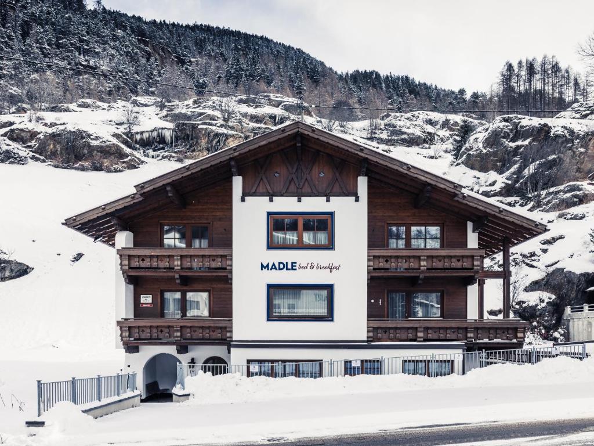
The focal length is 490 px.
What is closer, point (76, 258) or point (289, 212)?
point (289, 212)

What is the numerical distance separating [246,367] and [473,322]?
9.27 metres

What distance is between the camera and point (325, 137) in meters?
19.9

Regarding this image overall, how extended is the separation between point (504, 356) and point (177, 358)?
1373cm

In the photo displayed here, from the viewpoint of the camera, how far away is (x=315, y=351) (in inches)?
794

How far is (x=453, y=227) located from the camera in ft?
69.3

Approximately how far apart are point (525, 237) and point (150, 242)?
16.1 m

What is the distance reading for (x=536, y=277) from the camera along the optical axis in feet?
141

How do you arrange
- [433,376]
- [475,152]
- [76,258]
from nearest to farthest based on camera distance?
[433,376], [76,258], [475,152]

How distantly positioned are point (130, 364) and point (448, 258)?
14.0 meters

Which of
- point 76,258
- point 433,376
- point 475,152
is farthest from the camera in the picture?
point 475,152

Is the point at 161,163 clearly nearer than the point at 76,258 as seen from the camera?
No

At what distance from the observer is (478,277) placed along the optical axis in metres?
20.4

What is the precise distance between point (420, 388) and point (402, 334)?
2.77 meters

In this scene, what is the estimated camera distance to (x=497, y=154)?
65375mm

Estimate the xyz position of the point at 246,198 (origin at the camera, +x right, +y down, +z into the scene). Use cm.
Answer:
(-214, -101, 2080)

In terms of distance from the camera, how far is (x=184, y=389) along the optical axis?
17.3 metres

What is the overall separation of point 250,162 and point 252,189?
116 cm

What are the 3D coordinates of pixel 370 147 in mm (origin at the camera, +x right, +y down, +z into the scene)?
(2938, -3007, 19766)

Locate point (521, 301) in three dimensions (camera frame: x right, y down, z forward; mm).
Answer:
(18823, 6582, 41344)

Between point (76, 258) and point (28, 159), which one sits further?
point (28, 159)

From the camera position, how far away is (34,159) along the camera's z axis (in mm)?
73062

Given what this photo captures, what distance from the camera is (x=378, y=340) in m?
20.0
